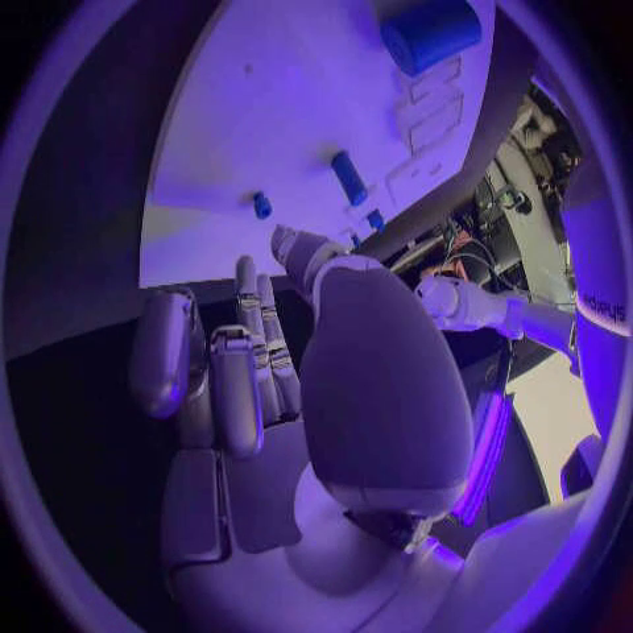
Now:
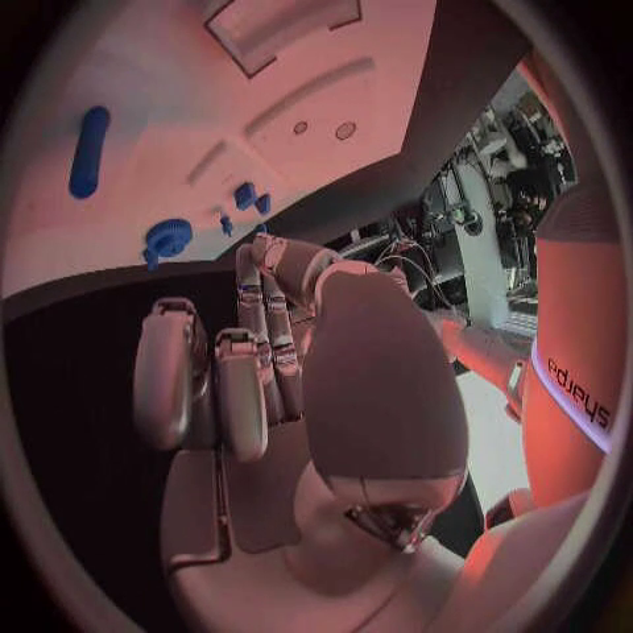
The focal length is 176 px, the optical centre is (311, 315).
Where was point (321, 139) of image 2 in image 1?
[421, 177]
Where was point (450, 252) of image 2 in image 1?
[504, 239]
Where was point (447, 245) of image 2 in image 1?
[501, 233]
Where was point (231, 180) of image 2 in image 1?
[368, 208]
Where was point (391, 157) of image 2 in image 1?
[454, 175]
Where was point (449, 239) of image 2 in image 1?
[501, 226]
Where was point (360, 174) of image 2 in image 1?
[434, 192]
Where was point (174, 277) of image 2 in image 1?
[286, 292]
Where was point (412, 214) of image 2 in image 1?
[466, 210]
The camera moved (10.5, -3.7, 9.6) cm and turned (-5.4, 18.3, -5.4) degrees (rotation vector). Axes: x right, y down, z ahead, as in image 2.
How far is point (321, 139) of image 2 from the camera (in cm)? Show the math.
In image 1: (421, 177)
Lens distortion: too large to triangulate
Depth by eye ≈ 14.3 cm
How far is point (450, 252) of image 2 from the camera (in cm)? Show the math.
In image 1: (504, 239)
Lens distortion: too large to triangulate
Depth by eye ≈ 116.7 cm
